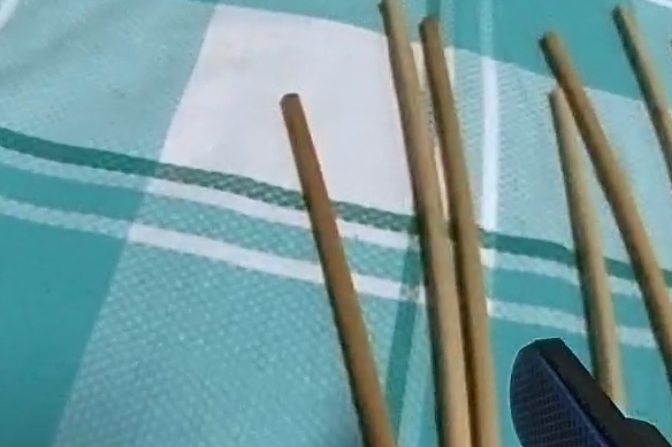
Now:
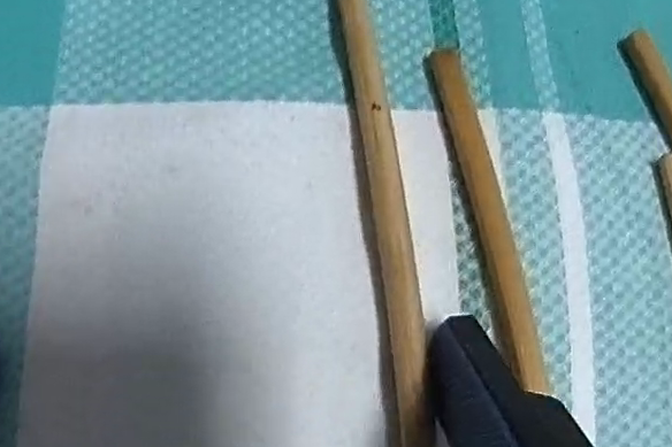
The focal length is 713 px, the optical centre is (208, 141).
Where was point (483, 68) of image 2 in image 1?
[451, 31]
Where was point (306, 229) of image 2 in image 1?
[342, 74]
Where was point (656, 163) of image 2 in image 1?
[550, 94]
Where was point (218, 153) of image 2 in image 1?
[301, 36]
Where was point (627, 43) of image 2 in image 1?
[543, 38]
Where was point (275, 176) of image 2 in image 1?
[329, 51]
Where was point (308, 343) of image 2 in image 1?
[335, 120]
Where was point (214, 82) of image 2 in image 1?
[305, 9]
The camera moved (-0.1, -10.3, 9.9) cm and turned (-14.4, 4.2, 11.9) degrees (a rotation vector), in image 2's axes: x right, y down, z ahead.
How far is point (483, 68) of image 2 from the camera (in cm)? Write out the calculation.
Match in image 1: (451, 31)
Lens distortion: too large to triangulate
Depth by eye ≈ 13.9 cm
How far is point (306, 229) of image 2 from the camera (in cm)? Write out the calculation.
Match in image 1: (342, 74)
Lens distortion: small
Without the rotation = (342, 74) rotated by (14.4, -4.2, -11.9) degrees = (258, -135)
Shift in y = -135 - 229 = -364 px
Pixels from centre = -135 - 141 = -276 px
Depth = (focal length * move down - pixels from centre * move ahead) / shift = (713 * (-10.3) - (-276) * 9.9) / (-364) = (-7343.9 - (-2732.4)) / (-364) = -4611.5 / (-364) = 12.7 cm
